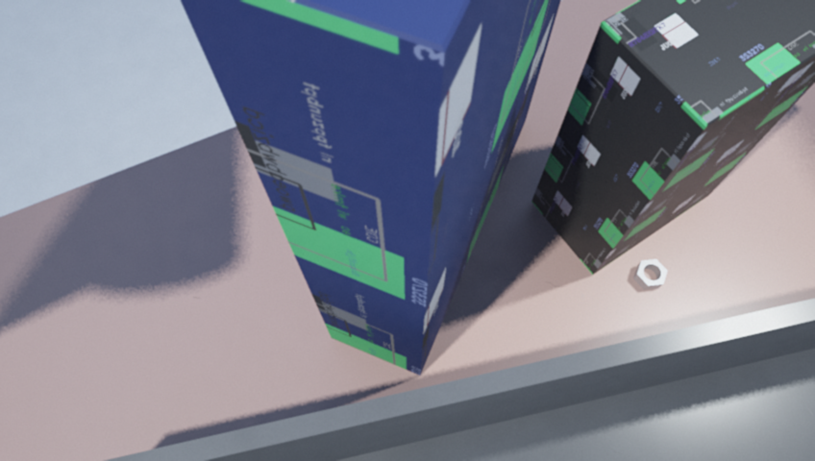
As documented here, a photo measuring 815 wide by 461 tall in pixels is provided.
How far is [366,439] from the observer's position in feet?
0.976

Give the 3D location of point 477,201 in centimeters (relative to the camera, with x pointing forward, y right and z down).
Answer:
(30.1, 3.2, -1.4)

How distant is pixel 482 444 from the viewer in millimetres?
358

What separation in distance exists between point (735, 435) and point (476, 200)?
20.8cm

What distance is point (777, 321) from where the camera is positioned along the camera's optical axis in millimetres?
266

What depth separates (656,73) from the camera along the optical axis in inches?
10.07

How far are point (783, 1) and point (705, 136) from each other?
0.225 feet

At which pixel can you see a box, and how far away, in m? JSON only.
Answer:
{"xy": [669, 114], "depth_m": 0.261}

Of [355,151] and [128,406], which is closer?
[355,151]

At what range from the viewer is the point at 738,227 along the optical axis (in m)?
0.414

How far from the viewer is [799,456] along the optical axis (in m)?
0.355

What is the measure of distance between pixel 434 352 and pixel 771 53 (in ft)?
0.748

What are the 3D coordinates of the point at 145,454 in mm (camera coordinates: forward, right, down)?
(246, -99, 85)

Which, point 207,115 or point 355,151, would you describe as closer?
point 355,151

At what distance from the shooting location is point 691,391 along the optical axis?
0.370m

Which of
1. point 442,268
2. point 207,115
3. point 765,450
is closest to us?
point 442,268

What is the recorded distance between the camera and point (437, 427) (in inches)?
12.57

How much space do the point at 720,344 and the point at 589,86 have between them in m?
0.126
